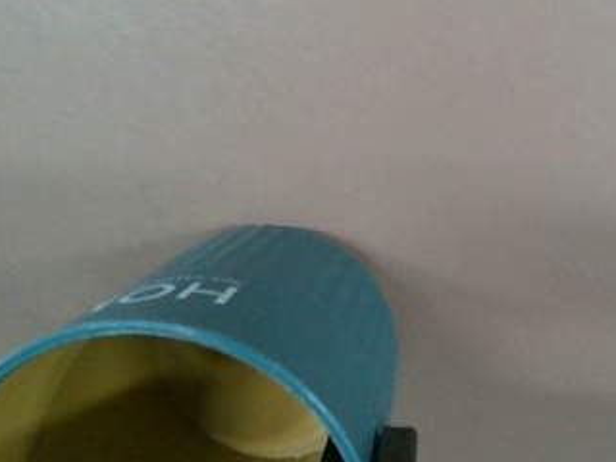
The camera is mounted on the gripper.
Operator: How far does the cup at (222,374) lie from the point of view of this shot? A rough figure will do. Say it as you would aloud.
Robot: twenty-four centimetres
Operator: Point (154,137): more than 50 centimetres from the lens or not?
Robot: no
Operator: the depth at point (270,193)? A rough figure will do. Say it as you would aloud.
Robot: twenty-three centimetres
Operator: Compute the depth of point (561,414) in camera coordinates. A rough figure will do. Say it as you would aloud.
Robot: twenty-three centimetres
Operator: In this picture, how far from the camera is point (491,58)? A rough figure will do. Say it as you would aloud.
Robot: twenty-one centimetres
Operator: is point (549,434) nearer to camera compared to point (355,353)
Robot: no
